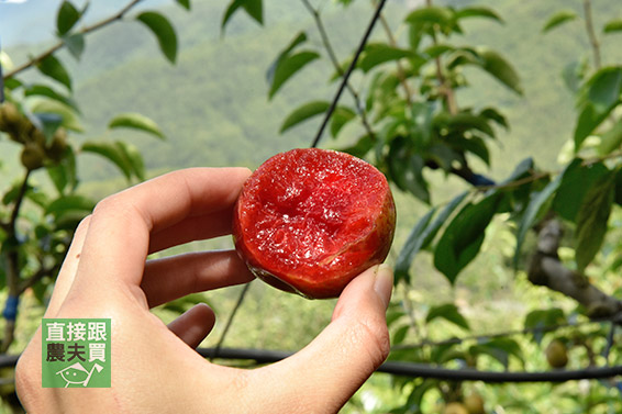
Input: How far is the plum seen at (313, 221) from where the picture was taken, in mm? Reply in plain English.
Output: I'd estimate 310mm.
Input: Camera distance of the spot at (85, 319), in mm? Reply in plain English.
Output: Estimated at 233mm.
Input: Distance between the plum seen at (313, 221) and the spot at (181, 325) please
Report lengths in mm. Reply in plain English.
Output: About 55mm apart.
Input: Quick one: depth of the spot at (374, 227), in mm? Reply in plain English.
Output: Somewhere near 287mm.
